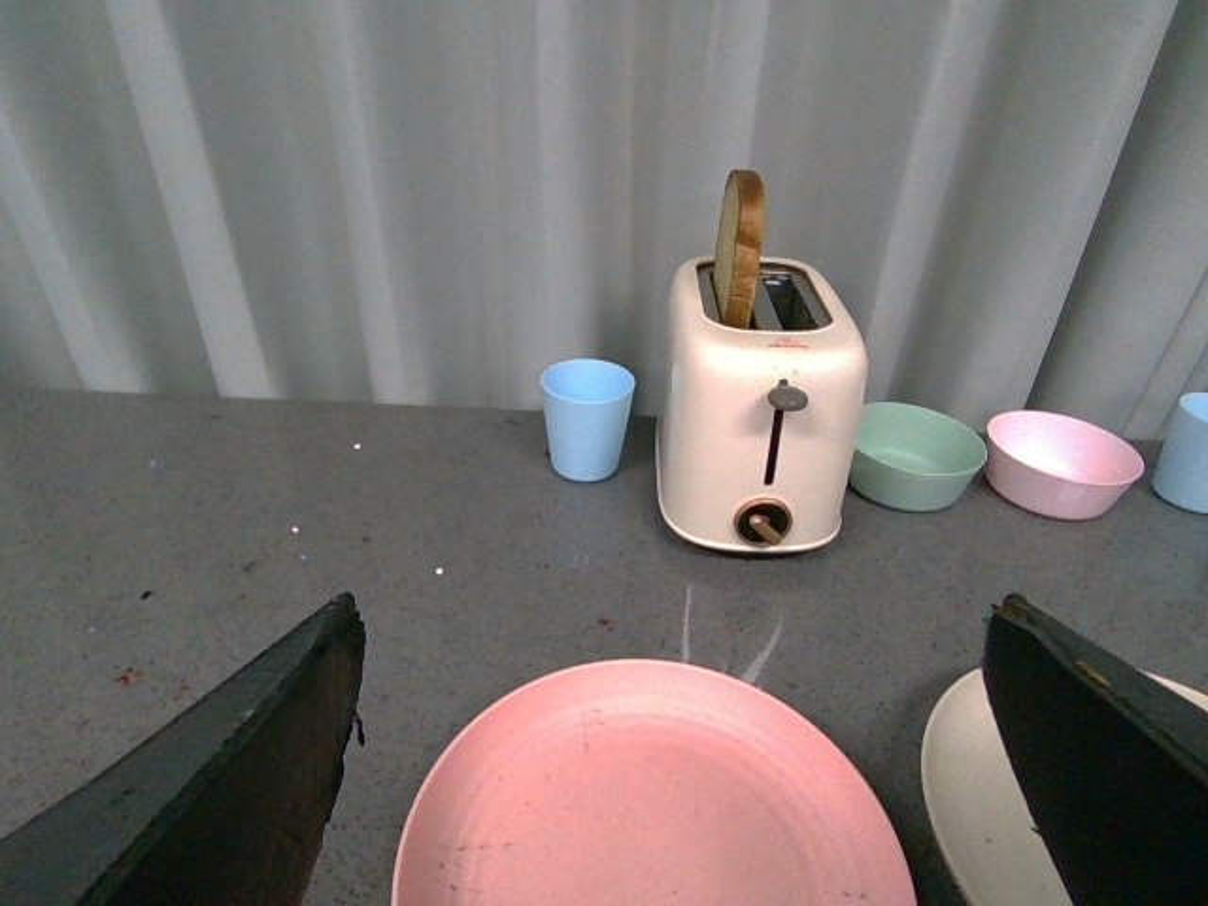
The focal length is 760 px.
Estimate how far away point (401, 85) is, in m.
0.60
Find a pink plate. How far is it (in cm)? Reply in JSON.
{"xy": [650, 795], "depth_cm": 39.2}
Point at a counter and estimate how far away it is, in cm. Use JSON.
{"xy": [284, 510], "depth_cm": 59.3}
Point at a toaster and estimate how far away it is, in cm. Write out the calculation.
Pixel: (759, 406)
Edges: (666, 396), (859, 415)
Apparent size = sqrt((859 - 666)**2 + (415 - 396)**2) = 194 px
Real size ~ 13.1 cm
Distance = focal length * real size / apparent size = 760 * 13.1 / 194 = 51.3 cm
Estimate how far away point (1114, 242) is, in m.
0.64
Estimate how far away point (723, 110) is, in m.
0.60
